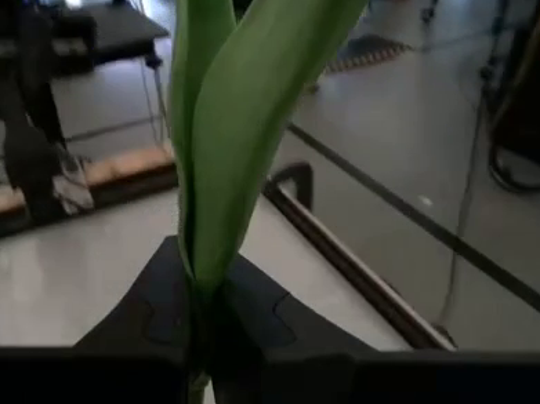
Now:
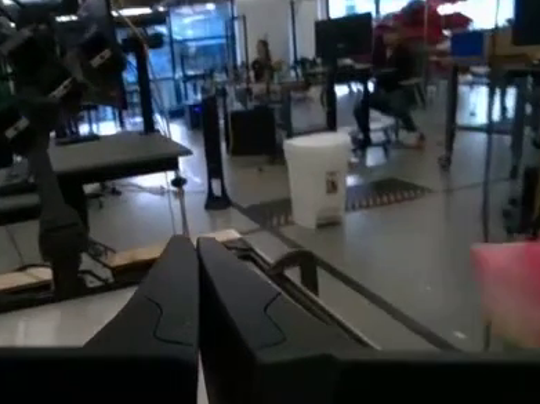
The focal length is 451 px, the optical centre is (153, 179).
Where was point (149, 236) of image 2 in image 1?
[122, 108]
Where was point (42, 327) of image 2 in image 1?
[21, 263]
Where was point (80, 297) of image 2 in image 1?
[59, 221]
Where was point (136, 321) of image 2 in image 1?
on the gripper
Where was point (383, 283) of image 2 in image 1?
[357, 150]
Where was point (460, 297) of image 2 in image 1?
[430, 162]
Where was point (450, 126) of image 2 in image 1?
out of view
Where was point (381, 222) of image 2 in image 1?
[359, 85]
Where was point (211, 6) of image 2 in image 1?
out of view
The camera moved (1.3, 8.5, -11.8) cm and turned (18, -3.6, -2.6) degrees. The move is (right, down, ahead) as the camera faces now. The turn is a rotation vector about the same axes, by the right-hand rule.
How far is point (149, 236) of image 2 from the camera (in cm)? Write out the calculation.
Match in image 1: (122, 108)
Lens distortion: small
Without the rotation = (122, 108) rotated by (-18, 3.6, 2.6) degrees = (151, 250)
Shift in y = 250 - 236 = 14 px
Pixels from centre = 250 - 179 = 71 px
Depth = (focal length · move down - pixels from centre · move ahead) / shift = (451 · 8.5 - 71 · (-11.8)) / 14 = (3833.5 - (-837.8)) / 14 = 4671.3 / 14 = 333.7 cm
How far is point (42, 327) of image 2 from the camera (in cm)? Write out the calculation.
Match in image 1: (21, 263)
Lens distortion: small
Without the rotation = (21, 263) rotated by (-18, 3.6, 2.6) degrees = (31, 415)
Shift in y = 415 - 327 = 88 px
Pixels from centre = 415 - 179 = 236 px
Depth = (focal length · move down - pixels from centre · move ahead) / shift = (451 · 8.5 - 236 · (-11.8)) / 88 = (3833.5 - (-2784.8)) / 88 = 6618.3 / 88 = 75.2 cm
